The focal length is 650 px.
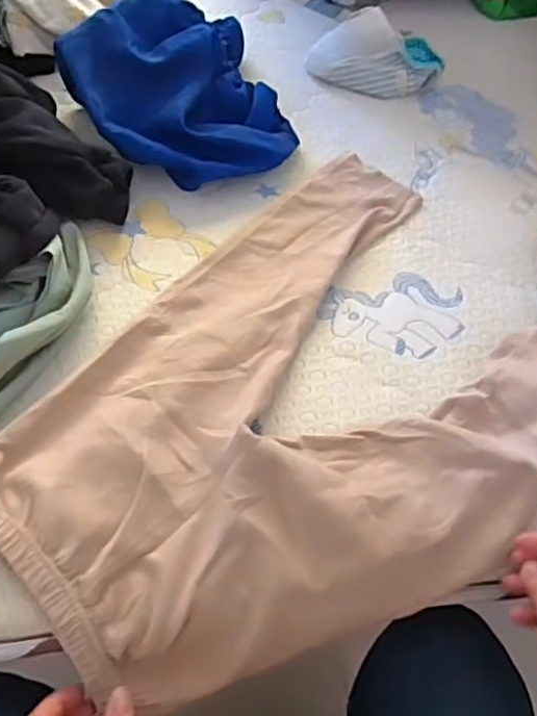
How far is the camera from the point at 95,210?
636 mm

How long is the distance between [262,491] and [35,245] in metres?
0.298

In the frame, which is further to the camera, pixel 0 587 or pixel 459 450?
pixel 459 450

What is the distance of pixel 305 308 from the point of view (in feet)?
1.925

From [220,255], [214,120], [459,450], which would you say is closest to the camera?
[459,450]

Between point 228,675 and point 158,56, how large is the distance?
58.8 cm

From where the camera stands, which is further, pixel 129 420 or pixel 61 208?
pixel 61 208

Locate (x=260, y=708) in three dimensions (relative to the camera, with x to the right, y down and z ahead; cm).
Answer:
(-1.7, 69.0, 127.3)

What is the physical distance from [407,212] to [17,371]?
1.379ft

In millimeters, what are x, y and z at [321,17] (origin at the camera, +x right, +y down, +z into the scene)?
(70, -463, 903)

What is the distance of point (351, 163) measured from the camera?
0.722 m

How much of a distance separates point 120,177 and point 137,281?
0.107 metres

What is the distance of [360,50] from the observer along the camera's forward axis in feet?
2.630

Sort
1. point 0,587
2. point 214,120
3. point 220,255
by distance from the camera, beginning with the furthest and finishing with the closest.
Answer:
point 214,120 > point 220,255 > point 0,587

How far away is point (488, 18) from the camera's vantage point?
3.063ft

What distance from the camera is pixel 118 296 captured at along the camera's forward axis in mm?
605

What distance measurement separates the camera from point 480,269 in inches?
25.74

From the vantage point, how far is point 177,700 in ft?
1.496

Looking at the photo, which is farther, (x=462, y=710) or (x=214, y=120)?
(x=214, y=120)

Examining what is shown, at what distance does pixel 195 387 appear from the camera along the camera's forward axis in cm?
53.4

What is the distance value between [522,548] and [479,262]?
0.972 ft

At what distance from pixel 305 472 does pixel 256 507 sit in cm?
4.4

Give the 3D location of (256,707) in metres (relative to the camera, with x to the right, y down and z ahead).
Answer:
(-0.025, 0.689, 1.276)
